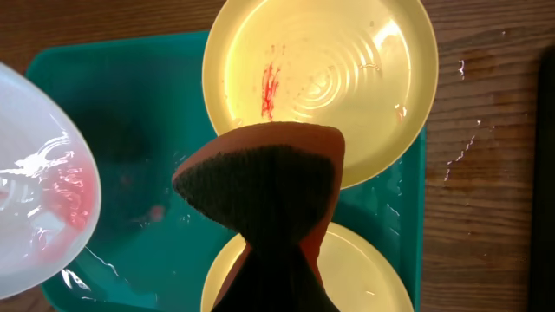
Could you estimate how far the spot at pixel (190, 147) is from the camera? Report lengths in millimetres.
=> 285 millimetres
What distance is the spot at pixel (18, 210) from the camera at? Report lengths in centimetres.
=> 20.5 centimetres
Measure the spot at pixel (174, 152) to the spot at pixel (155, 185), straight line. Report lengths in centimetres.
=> 4.3 centimetres
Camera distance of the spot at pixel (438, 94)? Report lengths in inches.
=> 9.1 inches
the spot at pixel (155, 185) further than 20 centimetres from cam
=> Yes
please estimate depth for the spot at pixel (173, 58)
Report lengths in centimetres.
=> 28.2 centimetres
